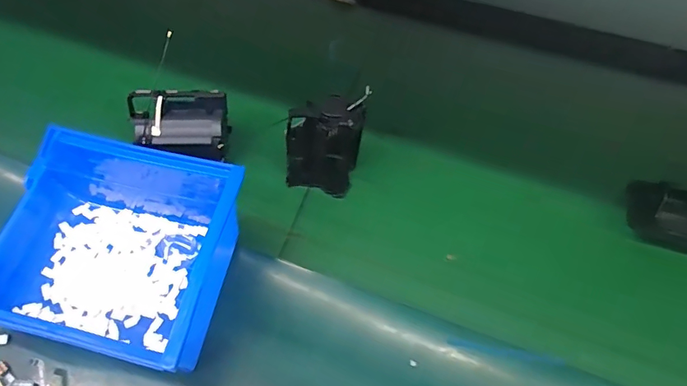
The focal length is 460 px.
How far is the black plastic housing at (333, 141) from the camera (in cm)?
32.1
